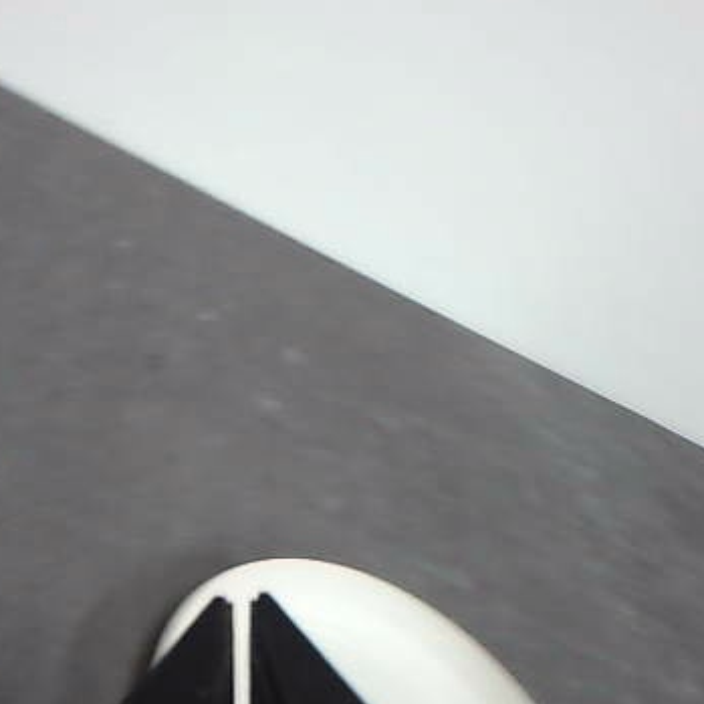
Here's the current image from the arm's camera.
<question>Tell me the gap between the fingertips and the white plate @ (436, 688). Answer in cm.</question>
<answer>32.4cm</answer>
